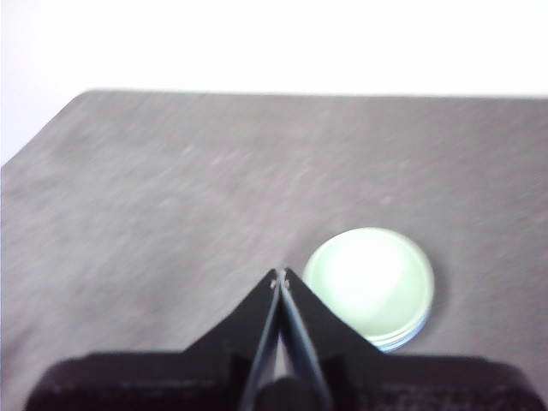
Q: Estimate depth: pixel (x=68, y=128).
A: 90 centimeters.
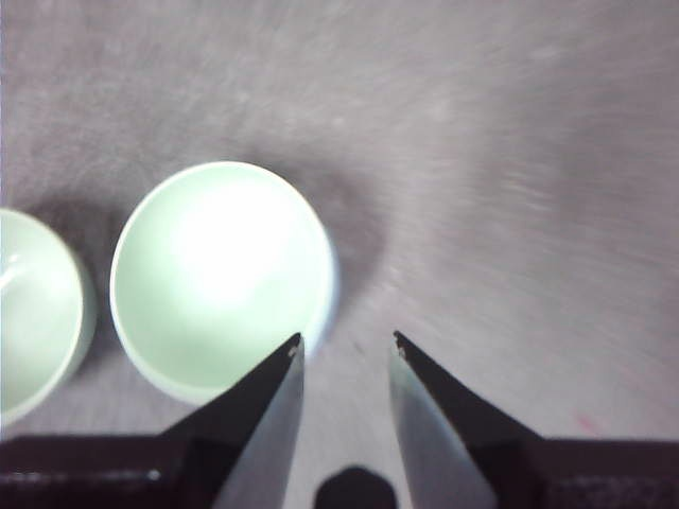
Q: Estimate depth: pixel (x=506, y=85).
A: 35 centimeters.
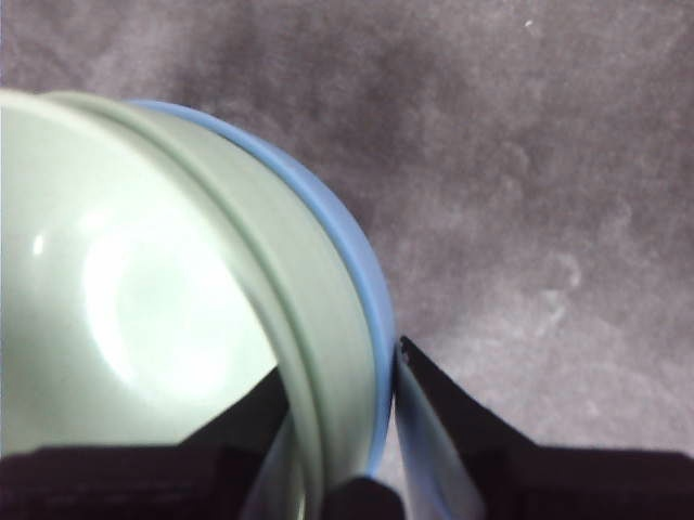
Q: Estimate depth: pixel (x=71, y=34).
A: 19 centimeters.
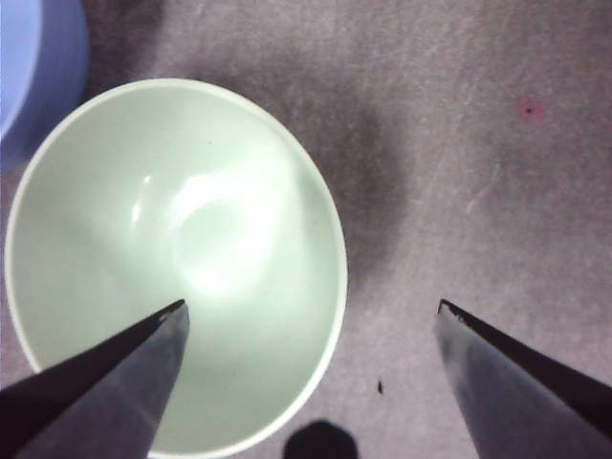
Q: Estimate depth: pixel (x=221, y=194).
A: 20 centimeters.
